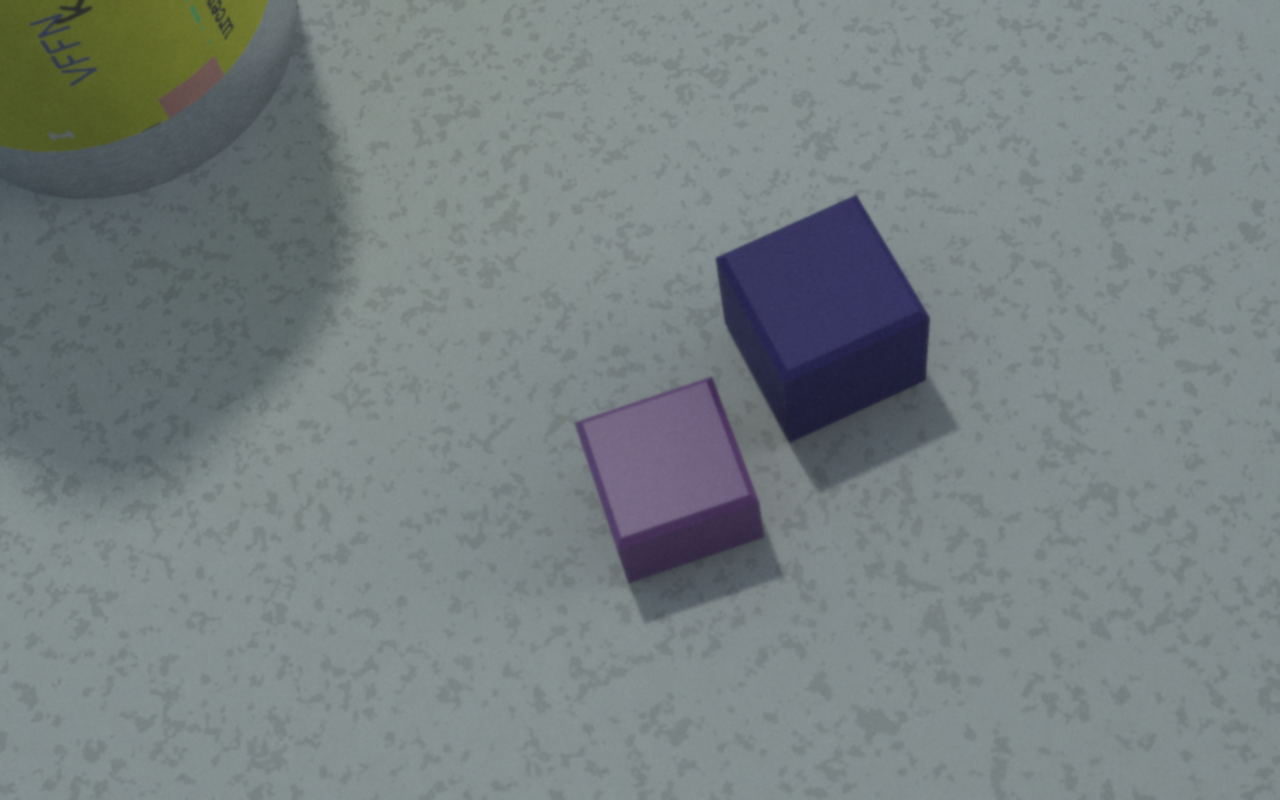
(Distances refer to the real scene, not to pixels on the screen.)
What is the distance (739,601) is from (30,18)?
0.135 m

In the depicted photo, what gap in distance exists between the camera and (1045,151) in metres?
0.305

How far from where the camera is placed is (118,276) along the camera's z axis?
12.34 inches

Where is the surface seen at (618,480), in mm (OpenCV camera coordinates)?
(-3, 12, 270)

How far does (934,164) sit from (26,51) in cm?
14.3

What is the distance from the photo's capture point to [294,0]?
1.093 ft

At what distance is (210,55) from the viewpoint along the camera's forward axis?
304 millimetres

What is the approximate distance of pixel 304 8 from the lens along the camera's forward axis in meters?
0.333

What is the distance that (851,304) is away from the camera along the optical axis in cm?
27.0

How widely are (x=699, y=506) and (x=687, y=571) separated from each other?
17 mm

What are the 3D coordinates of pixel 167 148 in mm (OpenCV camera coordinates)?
(-79, -42, 313)

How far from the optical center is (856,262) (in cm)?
27.3

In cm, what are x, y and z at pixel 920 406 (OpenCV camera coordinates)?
(4.3, 0.1, 28.8)

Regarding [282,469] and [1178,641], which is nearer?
[1178,641]

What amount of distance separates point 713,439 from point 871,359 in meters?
0.026

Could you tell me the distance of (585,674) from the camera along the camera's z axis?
0.904ft

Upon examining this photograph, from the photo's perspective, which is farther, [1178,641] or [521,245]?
[521,245]

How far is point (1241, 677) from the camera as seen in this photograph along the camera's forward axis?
10.43 inches

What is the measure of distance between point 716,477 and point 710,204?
0.058 m
